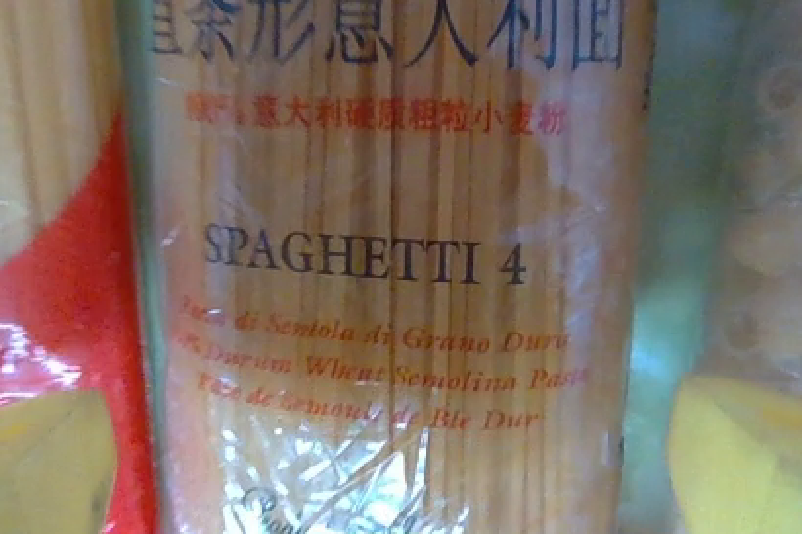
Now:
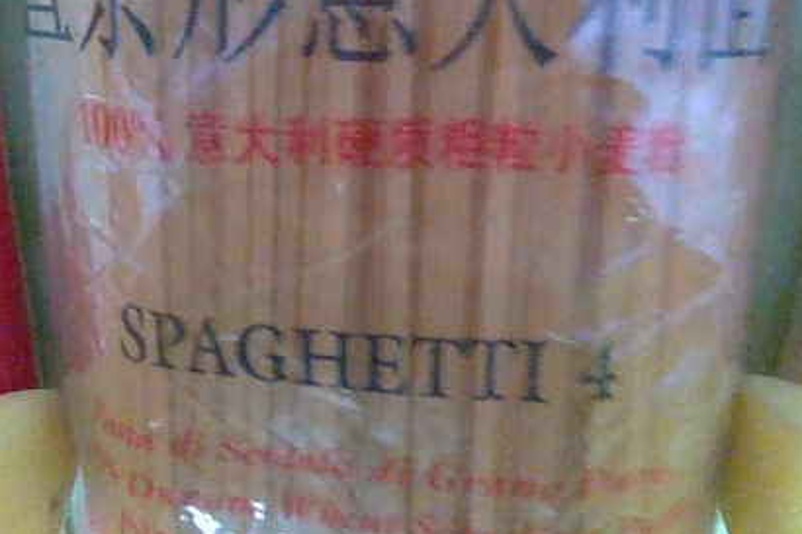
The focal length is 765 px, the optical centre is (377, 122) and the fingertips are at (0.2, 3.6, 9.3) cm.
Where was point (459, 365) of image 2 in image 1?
[422, 258]
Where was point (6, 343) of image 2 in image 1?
[122, 271]
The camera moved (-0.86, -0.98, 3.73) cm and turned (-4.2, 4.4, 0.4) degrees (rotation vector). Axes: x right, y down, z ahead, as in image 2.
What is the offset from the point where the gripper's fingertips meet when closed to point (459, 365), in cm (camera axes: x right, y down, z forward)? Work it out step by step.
Match in image 1: (422, 258)
Lens distortion: small
Corrected for the turn = (422, 258) rotated by (4.2, -4.4, -0.4) degrees = (364, 200)
Shift in y = 200 - 365 = -165 px
Pixels from centre = 200 - 122 = 78 px
Depth = (focal length · move down - pixels from centre · move ahead) / shift = (765 · (-0.98) - 78 · 3.73) / (-165) = (-749.7 - 290.94) / (-165) = -1040.64 / (-165) = 6.3 cm
Right of the camera = (x - centre x) · depth / focal length = (459 - 377) · 6.3 / 765 = 0.7 cm
Down from the camera = (y - centre y) · depth / focal length = (365 - 122) · 6.3 / 765 = 2.0 cm
Offset = (right, down, depth) - fingertips = (0.7, 2.0, 6.3) - (0.2, 3.6, 9.3) = (0.5, -1.6, -3.0) cm
Between the fingers? no
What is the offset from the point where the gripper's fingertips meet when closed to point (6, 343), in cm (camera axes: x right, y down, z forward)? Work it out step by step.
Match in image 1: (122, 271)
Lens distortion: small
Corrected for the turn = (122, 271) rotated by (4.2, -4.4, -0.4) degrees = (59, 219)
Shift in y = 219 - 343 = -124 px
Pixels from centre = 219 - 122 = 97 px
Depth = (focal length · move down - pixels from centre · move ahead) / shift = (765 · (-0.98) - 97 · 3.73) / (-124) = (-749.7 - 361.81) / (-124) = -1111.51 / (-124) = 9.0 cm
Right of the camera = (x - centre x) · depth / focal length = (6 - 377) · 9.0 / 765 = -4.4 cm
Down from the camera = (y - centre y) · depth / focal length = (343 - 122) · 9.0 / 765 = 2.6 cm
Offset = (right, down, depth) - fingertips = (-4.4, 2.6, 9.0) - (0.2, 3.6, 9.3) = (-4.6, -1.0, -0.3) cm
Between the fingers? maybe
